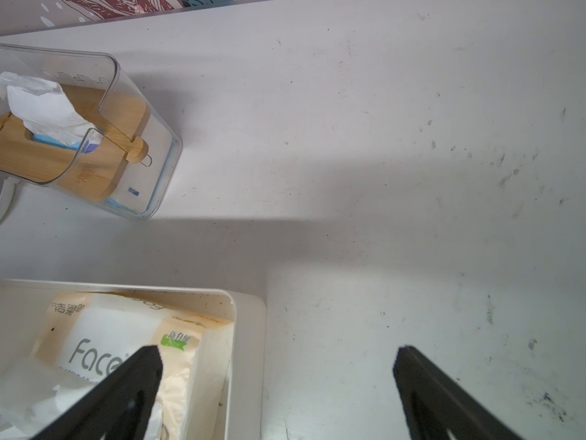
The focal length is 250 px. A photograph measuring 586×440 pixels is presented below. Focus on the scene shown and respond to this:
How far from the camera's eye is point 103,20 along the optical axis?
417 millimetres

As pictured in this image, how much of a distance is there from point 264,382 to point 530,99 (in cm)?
36.5

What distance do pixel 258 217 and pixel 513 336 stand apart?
23.6 cm

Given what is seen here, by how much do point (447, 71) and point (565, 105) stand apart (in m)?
0.110

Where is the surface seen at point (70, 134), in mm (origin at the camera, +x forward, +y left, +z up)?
(222, 217, 78)

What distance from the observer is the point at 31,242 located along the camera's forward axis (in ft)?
0.932

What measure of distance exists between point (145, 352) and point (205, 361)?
10.3 centimetres

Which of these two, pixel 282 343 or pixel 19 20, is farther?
pixel 19 20

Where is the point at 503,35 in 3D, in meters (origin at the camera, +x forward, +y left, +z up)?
(0.290, -0.232, 0.191)

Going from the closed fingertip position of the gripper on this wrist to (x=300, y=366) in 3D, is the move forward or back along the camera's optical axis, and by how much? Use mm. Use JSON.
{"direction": "forward", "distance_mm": 124}

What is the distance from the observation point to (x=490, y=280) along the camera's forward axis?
0.225 meters

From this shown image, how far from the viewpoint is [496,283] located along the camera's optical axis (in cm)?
22.4

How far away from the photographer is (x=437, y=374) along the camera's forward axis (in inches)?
3.20

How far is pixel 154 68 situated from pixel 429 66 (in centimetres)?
36.1

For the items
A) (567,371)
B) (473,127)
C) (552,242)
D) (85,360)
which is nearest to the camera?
(85,360)

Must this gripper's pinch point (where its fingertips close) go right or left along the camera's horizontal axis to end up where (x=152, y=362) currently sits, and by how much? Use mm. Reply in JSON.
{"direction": "left", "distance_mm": 46}

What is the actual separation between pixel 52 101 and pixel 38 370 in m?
0.190

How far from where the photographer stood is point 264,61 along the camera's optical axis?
32.1 cm

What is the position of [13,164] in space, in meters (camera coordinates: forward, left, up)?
(0.231, 0.287, 0.053)

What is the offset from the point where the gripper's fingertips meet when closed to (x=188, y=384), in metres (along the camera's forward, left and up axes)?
(0.062, 0.062, -0.050)

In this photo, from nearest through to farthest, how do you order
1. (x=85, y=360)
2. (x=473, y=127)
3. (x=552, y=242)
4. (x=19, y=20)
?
(x=85, y=360), (x=552, y=242), (x=473, y=127), (x=19, y=20)

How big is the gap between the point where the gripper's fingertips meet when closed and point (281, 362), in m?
0.144

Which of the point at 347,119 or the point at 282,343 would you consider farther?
the point at 347,119

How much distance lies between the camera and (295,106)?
296mm

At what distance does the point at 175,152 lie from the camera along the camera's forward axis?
0.286 meters

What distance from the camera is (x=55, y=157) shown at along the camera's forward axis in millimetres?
228

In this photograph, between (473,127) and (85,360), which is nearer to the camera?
(85,360)
